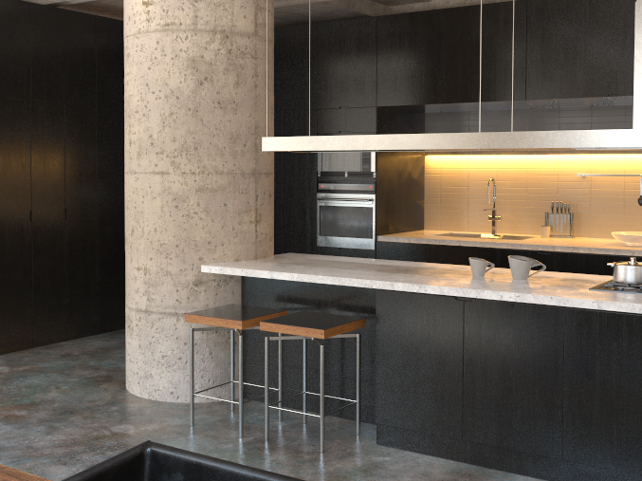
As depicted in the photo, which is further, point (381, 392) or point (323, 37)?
point (323, 37)

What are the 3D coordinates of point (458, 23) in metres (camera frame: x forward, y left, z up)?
(7.35, -1.21, 1.92)

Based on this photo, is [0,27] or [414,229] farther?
[414,229]

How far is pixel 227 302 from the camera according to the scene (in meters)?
5.75

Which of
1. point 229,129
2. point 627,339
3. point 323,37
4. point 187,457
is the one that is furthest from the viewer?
point 323,37

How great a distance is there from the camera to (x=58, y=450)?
4789mm

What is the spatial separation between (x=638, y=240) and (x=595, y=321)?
10.4ft

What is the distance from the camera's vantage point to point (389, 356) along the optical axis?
4.80 metres

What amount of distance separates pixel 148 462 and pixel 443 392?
235cm

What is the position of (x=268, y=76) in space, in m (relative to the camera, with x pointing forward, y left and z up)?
(5.93, 0.37, 1.17)

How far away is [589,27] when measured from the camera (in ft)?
22.1

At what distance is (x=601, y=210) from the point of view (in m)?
7.78

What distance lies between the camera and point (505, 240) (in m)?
7.55

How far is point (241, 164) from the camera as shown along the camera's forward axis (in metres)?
5.73

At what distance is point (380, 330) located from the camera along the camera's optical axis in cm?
482

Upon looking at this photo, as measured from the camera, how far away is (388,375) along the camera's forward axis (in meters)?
4.81

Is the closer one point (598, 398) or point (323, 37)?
point (598, 398)

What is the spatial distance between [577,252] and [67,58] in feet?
15.7

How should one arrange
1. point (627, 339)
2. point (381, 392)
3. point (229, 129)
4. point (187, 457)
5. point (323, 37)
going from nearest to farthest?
1. point (187, 457)
2. point (627, 339)
3. point (381, 392)
4. point (229, 129)
5. point (323, 37)

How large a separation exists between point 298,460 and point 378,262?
5.32 ft

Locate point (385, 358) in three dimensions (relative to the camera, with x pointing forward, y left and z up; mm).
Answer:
(4815, -367, -667)

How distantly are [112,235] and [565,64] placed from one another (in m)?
4.45

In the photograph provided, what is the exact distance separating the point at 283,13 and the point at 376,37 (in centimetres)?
118
